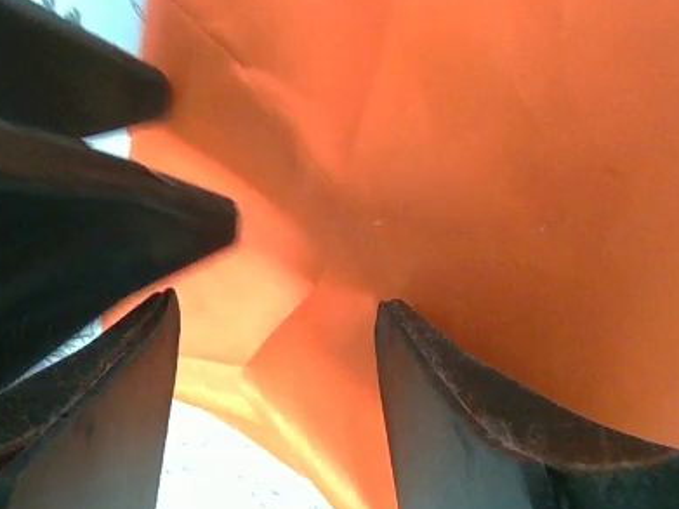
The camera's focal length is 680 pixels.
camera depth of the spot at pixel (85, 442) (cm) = 8
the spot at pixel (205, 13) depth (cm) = 17
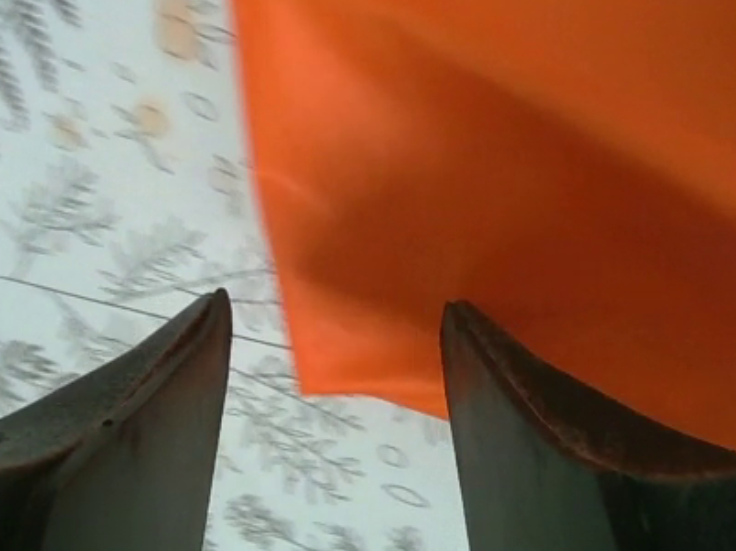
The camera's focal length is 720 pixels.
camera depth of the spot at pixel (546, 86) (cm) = 14
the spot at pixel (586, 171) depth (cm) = 14
